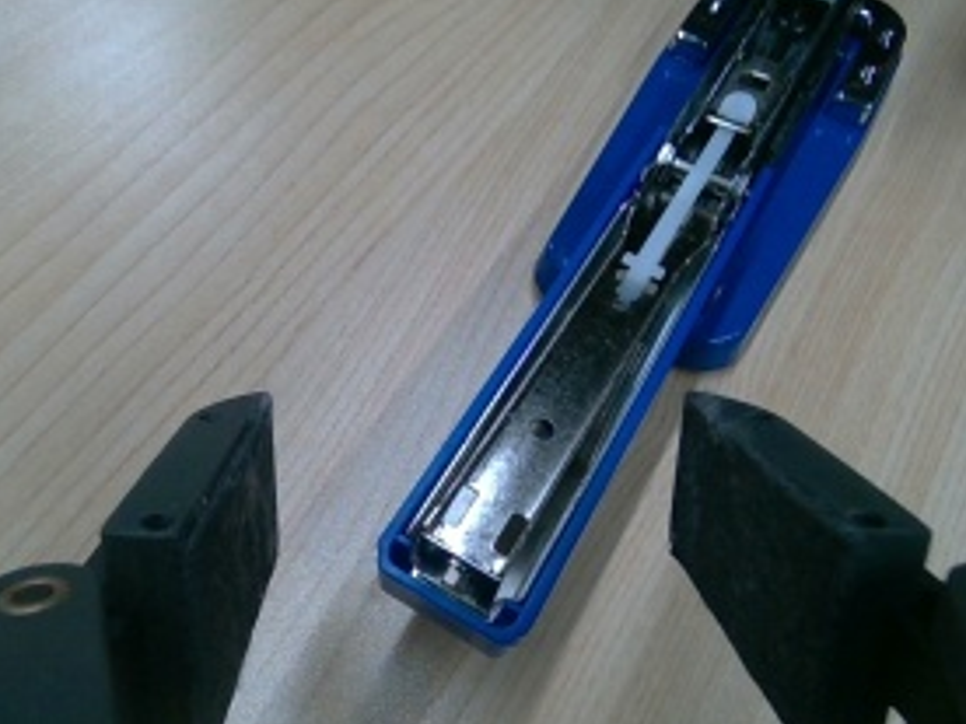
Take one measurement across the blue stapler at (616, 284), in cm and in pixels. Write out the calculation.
Real span ≈ 4.7 cm
Opposite edges: (549, 245), (736, 355)
Span in the image = √((736 − 549)² + (355 − 245)²) = 217 px
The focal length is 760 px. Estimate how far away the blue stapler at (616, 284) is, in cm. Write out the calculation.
Distance = focal length × real span / span in the image = 760 × 4.7 / 217 = 16.5 cm
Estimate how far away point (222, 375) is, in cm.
16.9
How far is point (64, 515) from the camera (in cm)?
15.3
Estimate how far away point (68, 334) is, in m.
0.175
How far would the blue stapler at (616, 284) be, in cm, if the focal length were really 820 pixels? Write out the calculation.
Distance = focal length × real span / span in the image = 820 × 4.7 / 217 = 17.8 cm
